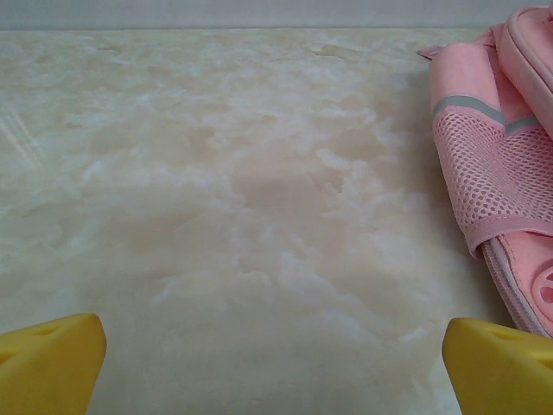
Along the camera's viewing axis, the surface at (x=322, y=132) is 24.9 centimeters out.
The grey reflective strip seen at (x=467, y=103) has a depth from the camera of 20.3 centimeters.
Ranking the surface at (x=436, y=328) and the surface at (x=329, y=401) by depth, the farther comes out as the surface at (x=436, y=328).
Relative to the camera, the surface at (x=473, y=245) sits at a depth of 16.4 centimeters.
